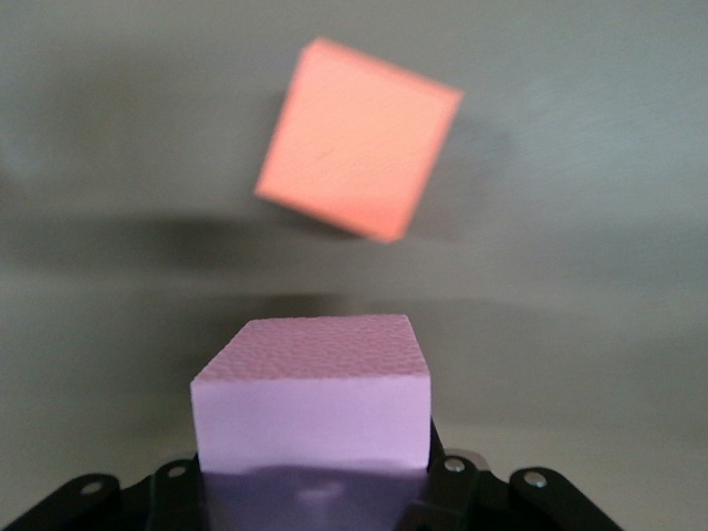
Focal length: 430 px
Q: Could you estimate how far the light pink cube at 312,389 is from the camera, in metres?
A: 0.10
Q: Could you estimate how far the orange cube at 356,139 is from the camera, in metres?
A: 0.16
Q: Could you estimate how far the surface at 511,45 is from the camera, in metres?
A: 0.21
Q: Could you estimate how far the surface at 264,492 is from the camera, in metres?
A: 0.11
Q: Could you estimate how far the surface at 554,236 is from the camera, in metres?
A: 0.22
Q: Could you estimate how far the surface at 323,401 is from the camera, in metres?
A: 0.10
